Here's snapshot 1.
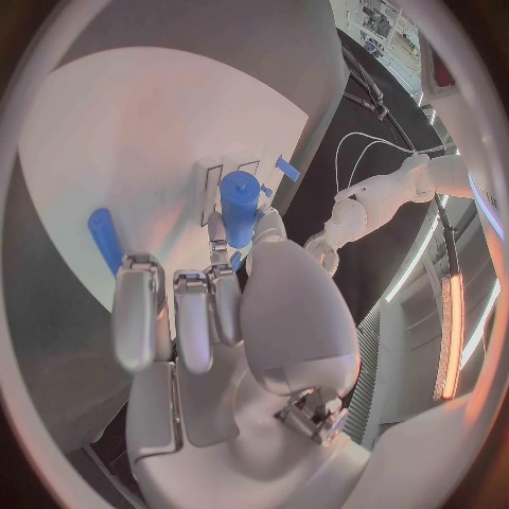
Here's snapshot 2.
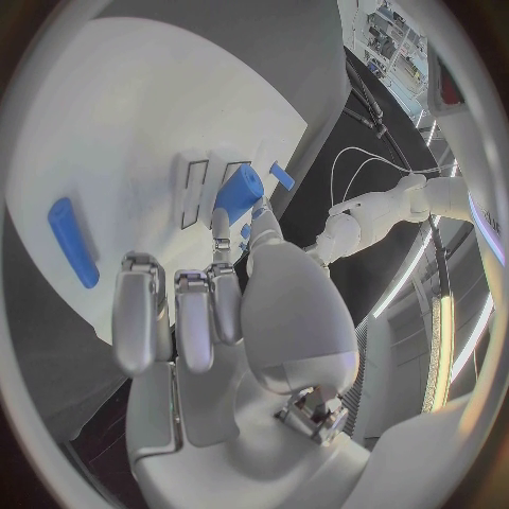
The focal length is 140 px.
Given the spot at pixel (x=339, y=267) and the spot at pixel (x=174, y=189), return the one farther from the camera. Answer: spot at pixel (x=339, y=267)
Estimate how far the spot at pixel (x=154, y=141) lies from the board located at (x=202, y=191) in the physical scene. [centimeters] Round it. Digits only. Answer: 6
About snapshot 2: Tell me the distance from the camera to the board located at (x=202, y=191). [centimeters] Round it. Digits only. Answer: 12
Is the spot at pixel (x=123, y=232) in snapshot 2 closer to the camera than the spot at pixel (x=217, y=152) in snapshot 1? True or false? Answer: true
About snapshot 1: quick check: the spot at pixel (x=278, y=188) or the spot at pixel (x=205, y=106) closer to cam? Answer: spot at pixel (x=205, y=106)
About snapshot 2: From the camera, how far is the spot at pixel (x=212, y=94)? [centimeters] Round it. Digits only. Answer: 7
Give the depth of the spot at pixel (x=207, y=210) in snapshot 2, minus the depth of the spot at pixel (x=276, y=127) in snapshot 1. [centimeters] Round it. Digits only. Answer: -3
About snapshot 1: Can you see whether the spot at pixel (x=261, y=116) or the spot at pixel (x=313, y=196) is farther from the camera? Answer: spot at pixel (x=313, y=196)
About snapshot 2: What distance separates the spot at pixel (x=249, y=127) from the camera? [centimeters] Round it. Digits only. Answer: 12
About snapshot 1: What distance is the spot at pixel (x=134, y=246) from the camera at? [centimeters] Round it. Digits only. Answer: 9
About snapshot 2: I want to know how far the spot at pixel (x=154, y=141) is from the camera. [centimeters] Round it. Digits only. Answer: 7
